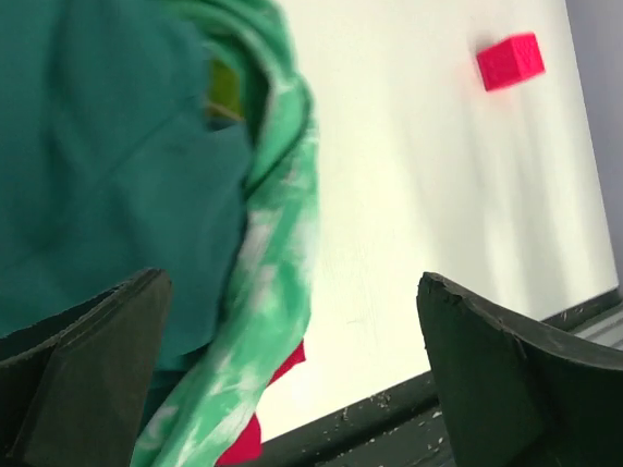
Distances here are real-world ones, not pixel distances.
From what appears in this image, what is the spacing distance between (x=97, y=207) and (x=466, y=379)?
185 millimetres

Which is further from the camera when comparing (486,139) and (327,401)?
(486,139)

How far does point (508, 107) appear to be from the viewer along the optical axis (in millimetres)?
598

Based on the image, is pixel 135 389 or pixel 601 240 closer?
pixel 135 389

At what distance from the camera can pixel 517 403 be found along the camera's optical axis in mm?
84

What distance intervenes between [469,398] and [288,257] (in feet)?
0.53

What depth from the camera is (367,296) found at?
1.458ft

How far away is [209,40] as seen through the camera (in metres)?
0.25

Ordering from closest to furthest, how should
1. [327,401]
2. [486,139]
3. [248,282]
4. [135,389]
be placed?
[135,389]
[248,282]
[327,401]
[486,139]

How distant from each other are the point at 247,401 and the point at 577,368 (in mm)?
227

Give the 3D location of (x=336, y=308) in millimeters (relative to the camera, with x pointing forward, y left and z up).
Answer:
(424, -24, -74)

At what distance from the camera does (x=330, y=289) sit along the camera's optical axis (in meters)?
0.42

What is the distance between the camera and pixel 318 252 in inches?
16.49

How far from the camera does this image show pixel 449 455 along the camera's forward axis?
0.48 metres

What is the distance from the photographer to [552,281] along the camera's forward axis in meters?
0.61

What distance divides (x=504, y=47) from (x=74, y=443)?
1.977ft

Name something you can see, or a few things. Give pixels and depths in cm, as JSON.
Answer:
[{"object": "lime-green cloth", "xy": [277, 280], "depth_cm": 24.5}]

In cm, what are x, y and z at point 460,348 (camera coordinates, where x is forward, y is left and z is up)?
(11.1, -3.8, -3.0)
